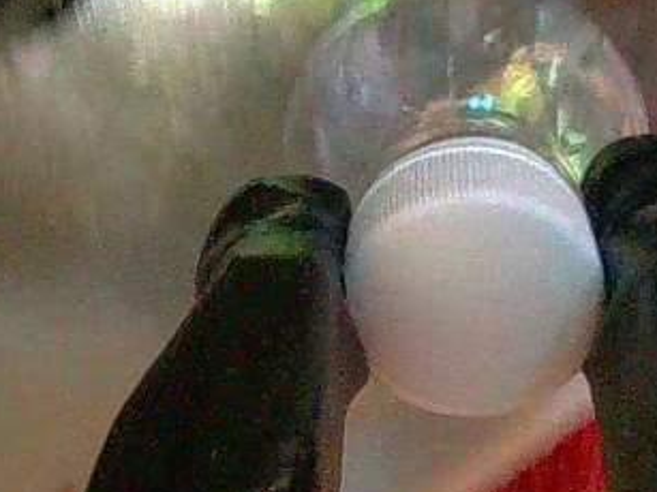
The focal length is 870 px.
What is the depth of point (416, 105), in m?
0.12
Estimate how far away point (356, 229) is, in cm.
9.1
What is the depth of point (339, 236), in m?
0.09
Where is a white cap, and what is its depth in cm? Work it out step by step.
Location: (471, 259)
Opposite edges: (429, 145), (516, 405)
Size in pixels = sqrt((516 - 429)^2 + (405 - 145)^2) = 274 px
Physical size: about 2.9 cm
Depth = focal length * physical size / size in pixels = 870 * 2.9 / 274 = 9.2 cm
